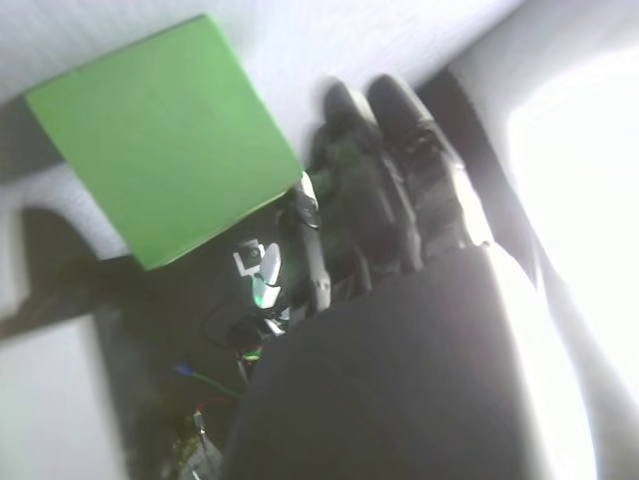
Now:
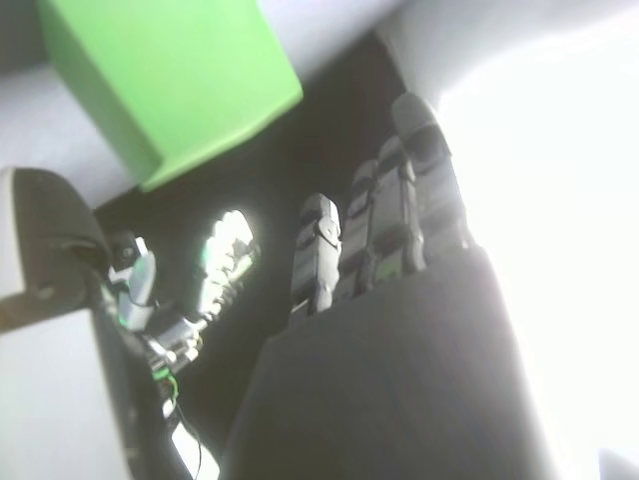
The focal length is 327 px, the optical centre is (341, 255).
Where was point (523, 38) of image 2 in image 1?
[583, 62]
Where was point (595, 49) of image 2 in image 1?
out of view
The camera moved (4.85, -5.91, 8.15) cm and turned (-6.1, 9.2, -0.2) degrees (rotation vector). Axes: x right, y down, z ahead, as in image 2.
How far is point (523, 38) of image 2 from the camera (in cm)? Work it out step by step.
In image 1: (583, 62)
Lens distortion: small
Without the rotation = (583, 62) rotated by (6.1, -9.2, 0.2) degrees = (523, 35)
Parallax in y = 35 - 38 = -3 px, too small to triangulate
Depth: about 31.2 cm
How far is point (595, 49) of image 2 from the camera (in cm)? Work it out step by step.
In image 1: out of view, so can't triangulate
Depth: about 27.8 cm
